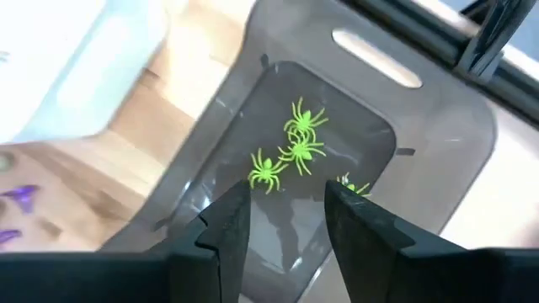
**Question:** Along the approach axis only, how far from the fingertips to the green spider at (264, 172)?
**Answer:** Approximately 0.09 m

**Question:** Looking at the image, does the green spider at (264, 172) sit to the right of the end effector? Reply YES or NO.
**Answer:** NO

